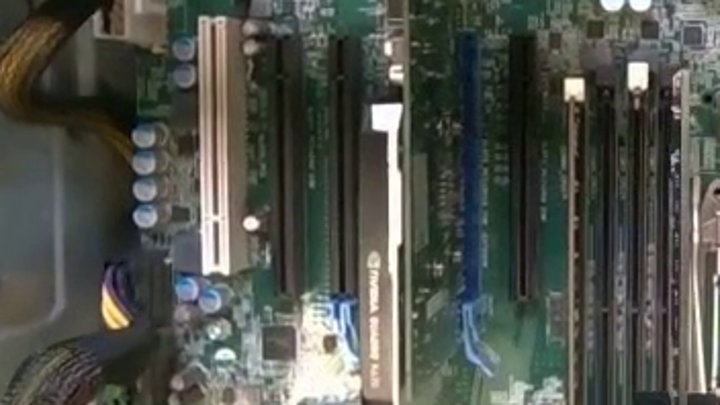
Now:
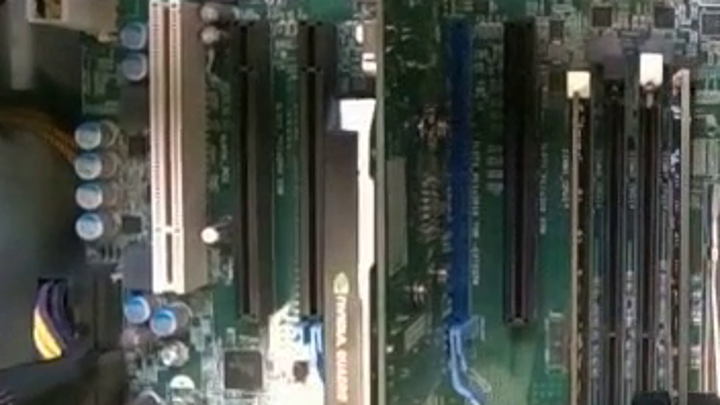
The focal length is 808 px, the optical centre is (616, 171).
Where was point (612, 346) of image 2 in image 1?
[605, 320]
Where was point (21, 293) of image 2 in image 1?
[88, 275]
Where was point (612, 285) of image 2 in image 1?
[605, 266]
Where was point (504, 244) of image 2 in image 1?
[509, 230]
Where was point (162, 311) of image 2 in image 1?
[208, 291]
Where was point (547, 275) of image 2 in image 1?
[547, 257]
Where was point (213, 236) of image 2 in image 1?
[254, 224]
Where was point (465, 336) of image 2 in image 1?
[476, 311]
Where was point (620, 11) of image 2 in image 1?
[611, 24]
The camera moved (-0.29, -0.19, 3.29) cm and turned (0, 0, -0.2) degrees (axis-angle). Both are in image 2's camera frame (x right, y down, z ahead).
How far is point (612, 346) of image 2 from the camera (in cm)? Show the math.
Match in image 1: (605, 320)
Lens distortion: small
Corrected for the turn = (605, 320) rotated by (0, 0, 0.2) degrees = (604, 320)
Shift in y = 320 − 346 = -26 px
Pixels from centre = 320 − 171 = 149 px
Depth = (focal length × move down − pixels from centre × move ahead) / shift = (808 × (-0.19) − 149 × 3.29) / (-26) = (-153.52 − 490.21) / (-26) = -643.73 / (-26) = 24.8 cm
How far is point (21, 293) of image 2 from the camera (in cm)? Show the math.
Match in image 1: (88, 275)
Lens distortion: too large to triangulate
Depth by eye ≈ 22.9 cm
